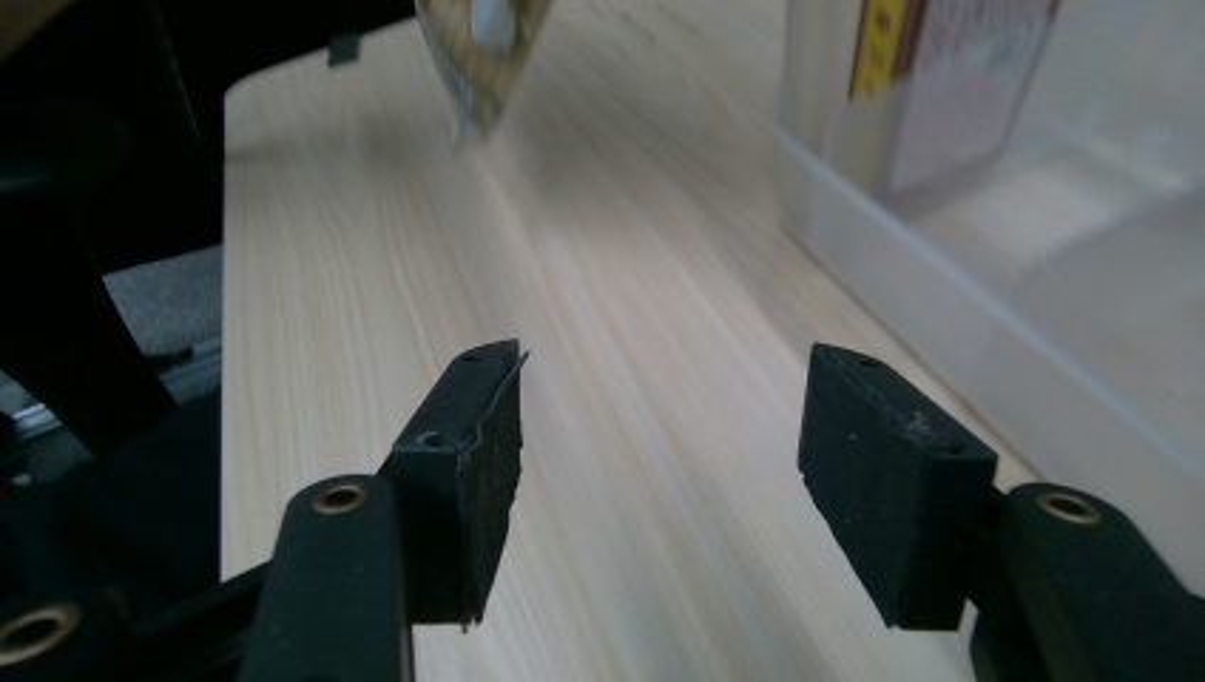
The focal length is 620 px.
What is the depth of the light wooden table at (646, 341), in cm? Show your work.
Actual size ≈ 26.8 cm
Endpoints: (225, 341), (893, 341)
Apparent size = 893 − 225 = 668 px
Distance from the camera = focal length × actual size ÷ apparent size = 620 × 26.8 ÷ 668 = 24.9 cm
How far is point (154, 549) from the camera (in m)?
0.28
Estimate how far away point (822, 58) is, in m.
0.21
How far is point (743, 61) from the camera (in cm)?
33.2
